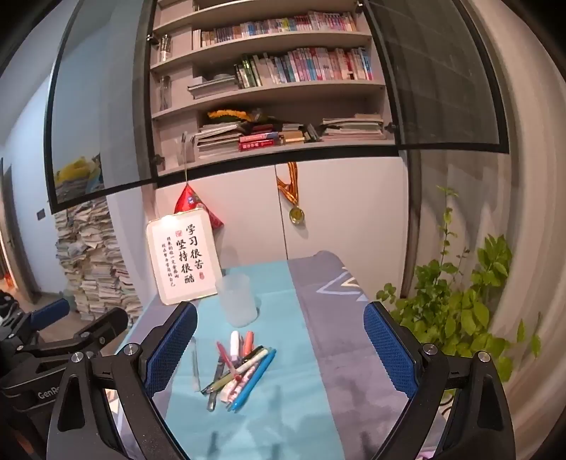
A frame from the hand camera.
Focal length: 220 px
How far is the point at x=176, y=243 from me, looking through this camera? About 21.8 inches.
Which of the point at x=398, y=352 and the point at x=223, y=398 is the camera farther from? The point at x=223, y=398.
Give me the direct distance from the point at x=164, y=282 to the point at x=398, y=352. About 23.3 inches.
